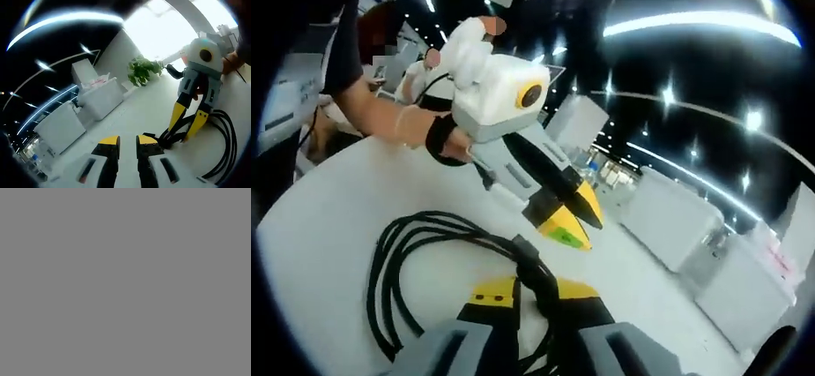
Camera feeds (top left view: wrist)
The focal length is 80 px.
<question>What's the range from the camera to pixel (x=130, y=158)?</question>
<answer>0.15 meters</answer>
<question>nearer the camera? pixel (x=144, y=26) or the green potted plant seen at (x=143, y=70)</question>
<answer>the green potted plant seen at (x=143, y=70)</answer>
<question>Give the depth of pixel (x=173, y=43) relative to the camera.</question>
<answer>1.62 meters</answer>
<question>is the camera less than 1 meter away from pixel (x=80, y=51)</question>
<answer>nope</answer>
